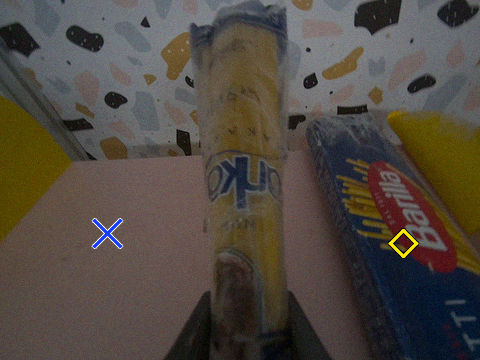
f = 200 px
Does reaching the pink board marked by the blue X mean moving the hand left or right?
left
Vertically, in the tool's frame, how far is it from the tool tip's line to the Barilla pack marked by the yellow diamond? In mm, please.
9 up
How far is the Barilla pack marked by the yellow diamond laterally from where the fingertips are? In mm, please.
90 right
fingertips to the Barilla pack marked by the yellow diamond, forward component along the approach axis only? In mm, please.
29
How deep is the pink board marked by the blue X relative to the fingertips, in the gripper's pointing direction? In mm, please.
87
